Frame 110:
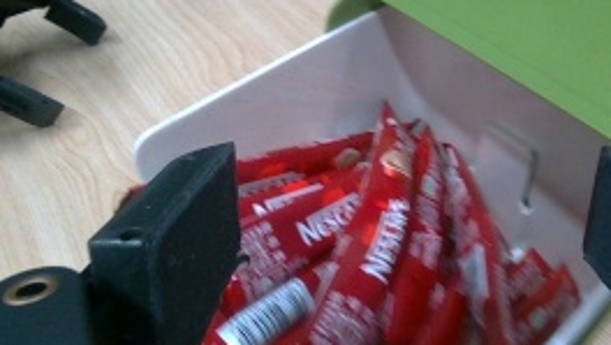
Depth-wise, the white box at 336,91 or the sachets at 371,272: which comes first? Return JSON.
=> {"answer": "sachets"}
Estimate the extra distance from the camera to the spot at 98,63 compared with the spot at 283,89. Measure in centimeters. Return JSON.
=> {"answer_cm": 20.6}
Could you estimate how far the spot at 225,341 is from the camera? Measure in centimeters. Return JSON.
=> {"answer_cm": 15.3}
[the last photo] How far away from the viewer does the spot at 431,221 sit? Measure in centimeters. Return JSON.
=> {"answer_cm": 18.1}
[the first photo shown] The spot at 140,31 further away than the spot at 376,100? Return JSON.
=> {"answer": true}
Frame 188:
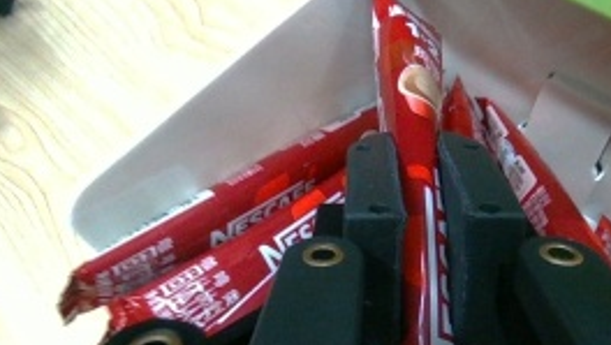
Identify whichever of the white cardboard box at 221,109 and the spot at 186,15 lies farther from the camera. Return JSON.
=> {"answer": "spot at 186,15"}
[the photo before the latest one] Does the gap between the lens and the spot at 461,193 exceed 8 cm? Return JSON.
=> {"answer": true}
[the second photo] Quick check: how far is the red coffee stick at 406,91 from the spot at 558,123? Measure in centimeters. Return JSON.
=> {"answer_cm": 8.3}
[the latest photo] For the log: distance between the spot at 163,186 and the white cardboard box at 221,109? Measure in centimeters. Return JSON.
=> {"answer_cm": 2.4}
